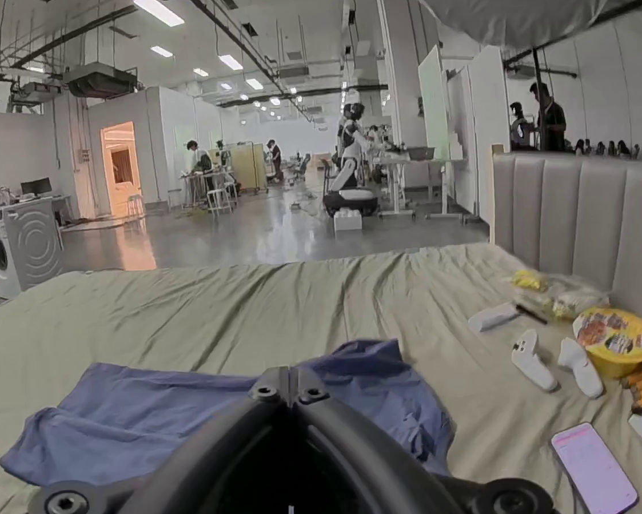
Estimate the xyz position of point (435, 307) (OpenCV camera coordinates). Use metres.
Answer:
(0.280, 0.126, 0.764)

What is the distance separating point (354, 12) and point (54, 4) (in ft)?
21.386

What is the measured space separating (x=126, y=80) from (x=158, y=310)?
7394 millimetres

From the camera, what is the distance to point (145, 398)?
0.488 m

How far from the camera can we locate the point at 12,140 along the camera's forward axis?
4.380 m

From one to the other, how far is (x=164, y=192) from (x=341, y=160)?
4.384 metres

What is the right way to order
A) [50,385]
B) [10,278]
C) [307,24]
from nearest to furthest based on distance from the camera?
[50,385]
[10,278]
[307,24]

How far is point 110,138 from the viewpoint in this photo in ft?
20.589

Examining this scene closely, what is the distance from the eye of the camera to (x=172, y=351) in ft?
2.112

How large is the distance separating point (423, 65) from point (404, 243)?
9.021 ft

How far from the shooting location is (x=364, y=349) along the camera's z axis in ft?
1.841

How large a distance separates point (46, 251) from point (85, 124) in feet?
19.336

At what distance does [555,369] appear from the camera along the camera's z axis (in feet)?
1.548

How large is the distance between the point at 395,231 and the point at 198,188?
14.972ft

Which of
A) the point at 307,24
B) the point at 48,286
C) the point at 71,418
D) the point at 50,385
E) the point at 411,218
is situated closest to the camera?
the point at 71,418

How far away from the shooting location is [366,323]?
72.8cm

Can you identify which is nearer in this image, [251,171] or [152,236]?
[152,236]

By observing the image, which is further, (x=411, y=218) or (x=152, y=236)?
(x=152, y=236)

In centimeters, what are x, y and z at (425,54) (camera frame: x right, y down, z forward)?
(202.1, -368.6, 506.8)

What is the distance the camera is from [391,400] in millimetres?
479

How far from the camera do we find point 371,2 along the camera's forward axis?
541.1 cm

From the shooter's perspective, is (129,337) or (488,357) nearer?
(488,357)

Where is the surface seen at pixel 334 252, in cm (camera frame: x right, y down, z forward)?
(12.1, -3.6, 296.2)
